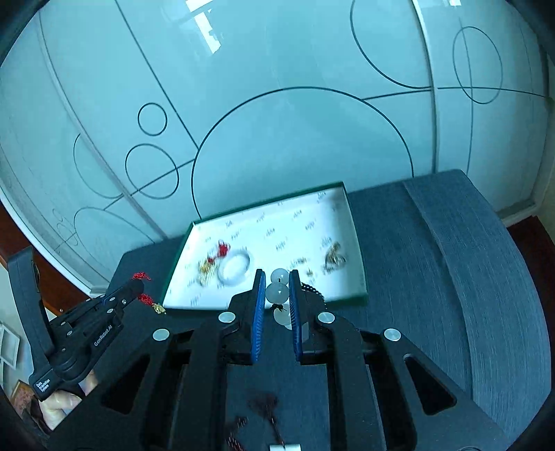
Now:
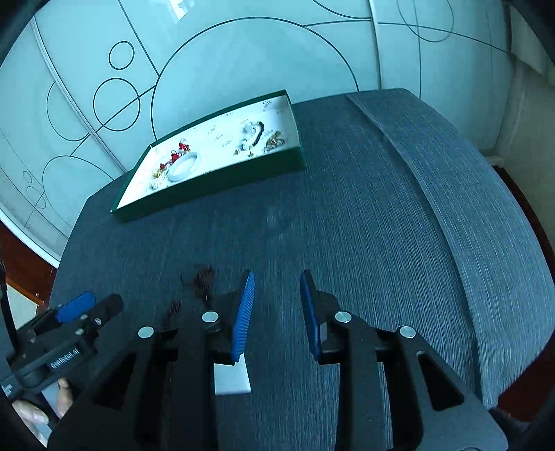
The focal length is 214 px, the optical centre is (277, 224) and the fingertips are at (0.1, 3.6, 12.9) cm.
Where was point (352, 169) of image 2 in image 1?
[408, 298]
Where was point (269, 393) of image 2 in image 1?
out of view
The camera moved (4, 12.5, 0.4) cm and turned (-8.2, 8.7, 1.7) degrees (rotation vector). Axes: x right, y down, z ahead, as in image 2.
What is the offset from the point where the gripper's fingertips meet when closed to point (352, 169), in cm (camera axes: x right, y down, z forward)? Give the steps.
Match in image 1: (408, 298)
Lens distortion: too large to triangulate
Depth by eye ≈ 23.4 cm
Right of the camera ≈ 8.8 cm
Down from the camera ≈ -6.4 cm
From the fingertips = (right, down, depth) - fingertips = (8.8, -6.4, 23.4) - (0.1, 3.6, 12.9) = (8.7, -10.0, 10.5) cm
Between the fingers? no
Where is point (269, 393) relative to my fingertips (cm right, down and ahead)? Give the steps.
Match in image 1: out of view, so can't triangulate
Depth by eye ≈ 12.6 cm
Right of the camera ≈ -0.6 cm
Down from the camera ≈ 13.0 cm
From the fingertips = (right, down, depth) - fingertips = (-0.6, 13.0, 12.6) - (0.1, 3.6, 12.9) = (-0.7, 9.4, -0.3) cm
Between the fingers? no
